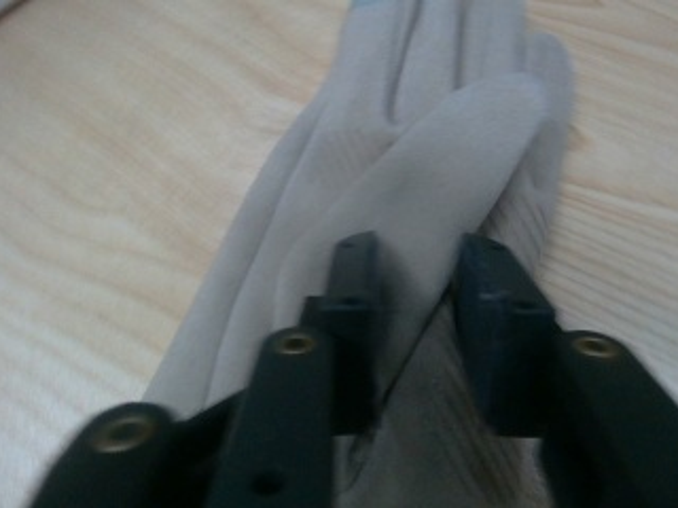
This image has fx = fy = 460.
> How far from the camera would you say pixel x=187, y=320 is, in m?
0.112 metres
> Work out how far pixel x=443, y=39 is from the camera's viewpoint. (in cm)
14.0 centimetres
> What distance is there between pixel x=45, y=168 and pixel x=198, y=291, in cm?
7.3 centimetres
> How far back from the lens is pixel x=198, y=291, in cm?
12.4 centimetres
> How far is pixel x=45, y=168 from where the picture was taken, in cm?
15.2 centimetres
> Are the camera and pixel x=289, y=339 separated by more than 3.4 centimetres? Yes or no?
Yes
